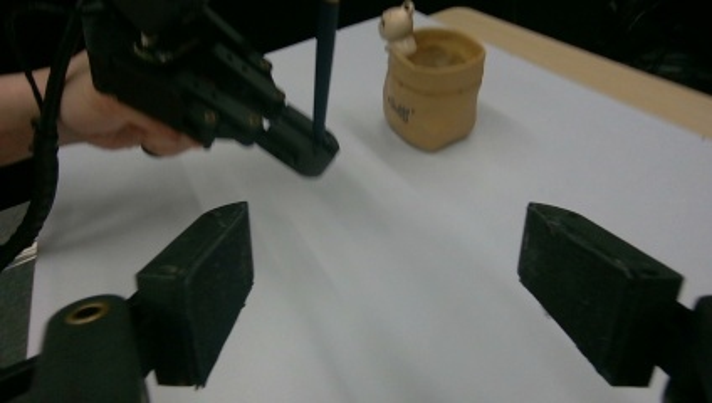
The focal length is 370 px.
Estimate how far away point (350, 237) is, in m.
0.259
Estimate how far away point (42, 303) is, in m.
0.247
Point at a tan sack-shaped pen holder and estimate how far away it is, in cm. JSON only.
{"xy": [434, 78], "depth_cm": 26.1}
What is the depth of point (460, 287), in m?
0.223
